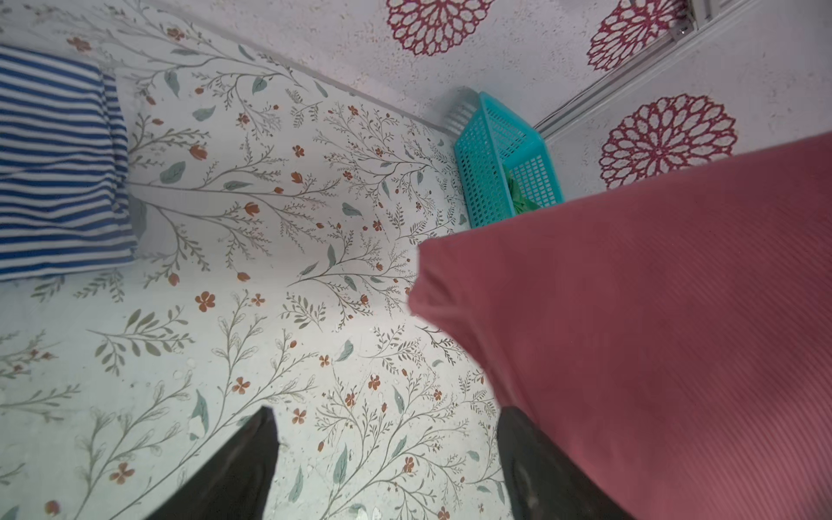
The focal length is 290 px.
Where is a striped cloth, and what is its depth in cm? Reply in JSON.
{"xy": [65, 219], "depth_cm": 21.6}
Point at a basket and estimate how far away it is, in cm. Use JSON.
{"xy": [495, 154], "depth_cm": 51.5}
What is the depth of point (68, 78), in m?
0.241
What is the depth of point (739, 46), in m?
0.504
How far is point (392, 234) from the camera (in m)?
0.442
